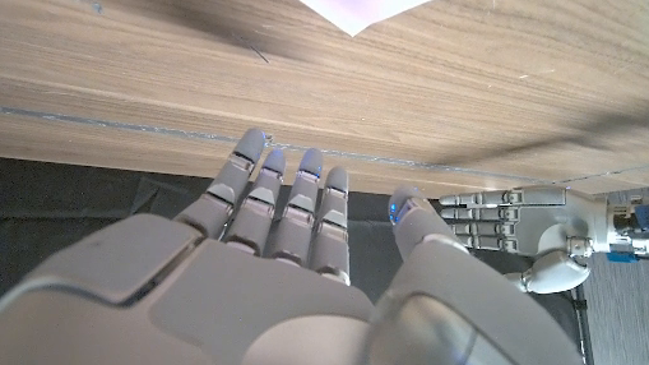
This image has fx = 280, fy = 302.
Could you figure out which of point (52,218) and point (191,135) is farther away?

point (52,218)

Could you figure out which of point (529,216) and point (408,38) is farther away?

point (529,216)

Could you figure out which of point (232,55) and point (9,257) is farther away?

point (9,257)

